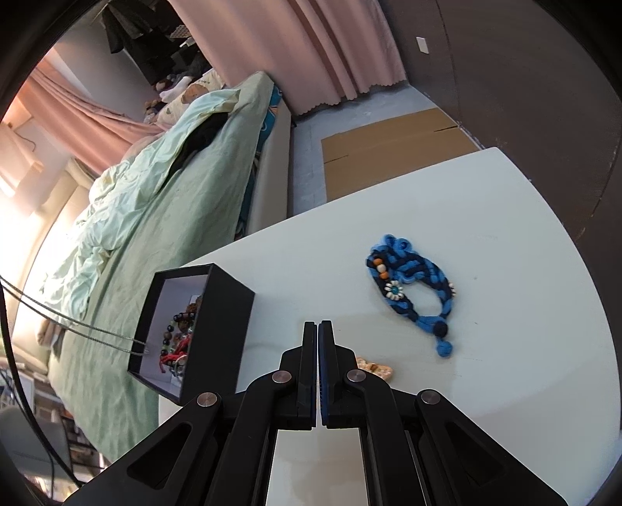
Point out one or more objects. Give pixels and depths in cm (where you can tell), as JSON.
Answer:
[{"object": "black box", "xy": [217, 331], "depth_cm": 17.6}, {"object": "hair clip", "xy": [375, 368]}]

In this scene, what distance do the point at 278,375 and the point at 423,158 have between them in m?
0.97

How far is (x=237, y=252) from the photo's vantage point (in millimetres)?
266

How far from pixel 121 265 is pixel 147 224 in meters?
0.13

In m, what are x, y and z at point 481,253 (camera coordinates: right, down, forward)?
(0.125, -0.011, 0.148)

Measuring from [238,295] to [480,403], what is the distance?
205 mm

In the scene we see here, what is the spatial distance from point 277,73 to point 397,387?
5.119ft

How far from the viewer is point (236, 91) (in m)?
0.60

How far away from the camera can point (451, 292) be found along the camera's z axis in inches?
5.52

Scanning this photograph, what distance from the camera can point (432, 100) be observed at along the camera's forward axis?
0.95 m

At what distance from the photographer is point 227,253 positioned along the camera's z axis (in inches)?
10.80

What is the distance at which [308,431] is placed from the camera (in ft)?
0.47

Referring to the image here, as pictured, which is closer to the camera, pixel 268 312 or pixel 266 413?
pixel 266 413

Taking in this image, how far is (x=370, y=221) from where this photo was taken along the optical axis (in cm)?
20.8

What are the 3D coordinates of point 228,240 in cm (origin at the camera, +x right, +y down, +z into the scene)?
(-17.3, -5.6, 45.8)

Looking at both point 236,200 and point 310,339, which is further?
point 236,200

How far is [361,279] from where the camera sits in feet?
0.61

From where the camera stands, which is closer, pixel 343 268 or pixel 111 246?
pixel 343 268
